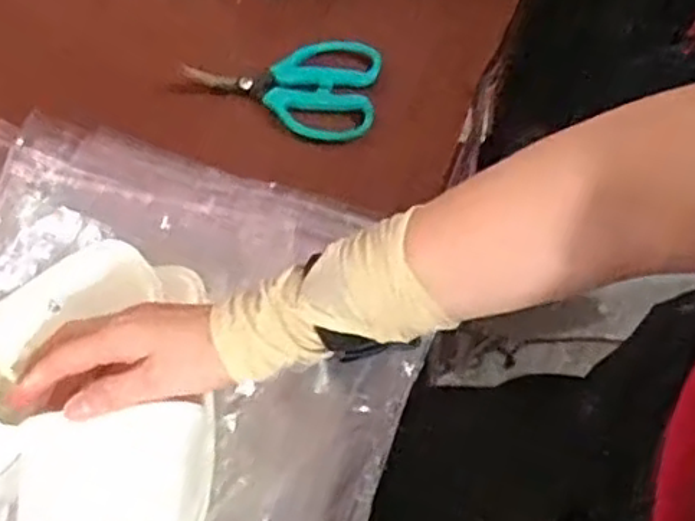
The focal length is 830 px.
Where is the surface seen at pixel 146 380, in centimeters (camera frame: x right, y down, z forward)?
(-11.2, 6.7, 46.5)

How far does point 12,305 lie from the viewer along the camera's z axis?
556 millimetres

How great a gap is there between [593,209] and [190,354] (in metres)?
0.231

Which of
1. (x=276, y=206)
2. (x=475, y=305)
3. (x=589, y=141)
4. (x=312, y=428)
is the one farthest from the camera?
(x=276, y=206)

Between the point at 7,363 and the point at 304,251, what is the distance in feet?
0.683

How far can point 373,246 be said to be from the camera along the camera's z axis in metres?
0.453

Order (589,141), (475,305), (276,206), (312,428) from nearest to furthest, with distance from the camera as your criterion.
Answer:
(589,141)
(475,305)
(312,428)
(276,206)

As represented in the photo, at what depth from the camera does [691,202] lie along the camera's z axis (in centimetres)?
37.9

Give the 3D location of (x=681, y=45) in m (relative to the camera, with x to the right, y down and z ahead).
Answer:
(0.362, -0.233, 0.900)

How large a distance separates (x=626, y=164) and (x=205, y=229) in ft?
1.011

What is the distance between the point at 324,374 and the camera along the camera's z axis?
0.537 m

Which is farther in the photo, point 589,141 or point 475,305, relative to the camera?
point 475,305

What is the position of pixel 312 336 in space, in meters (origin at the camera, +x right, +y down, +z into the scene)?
(-0.019, 0.042, 0.464)

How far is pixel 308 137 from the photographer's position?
63.3 cm

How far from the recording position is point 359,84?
0.655 meters

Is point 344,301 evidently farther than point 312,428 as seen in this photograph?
No

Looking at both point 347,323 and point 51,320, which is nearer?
point 347,323

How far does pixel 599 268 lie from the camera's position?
1.359 feet

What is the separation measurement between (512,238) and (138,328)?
0.706 ft

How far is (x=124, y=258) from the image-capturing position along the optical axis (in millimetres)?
571

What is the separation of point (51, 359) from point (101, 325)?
3.4cm

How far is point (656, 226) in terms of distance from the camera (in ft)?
1.281

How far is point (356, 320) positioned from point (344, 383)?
3.87 inches
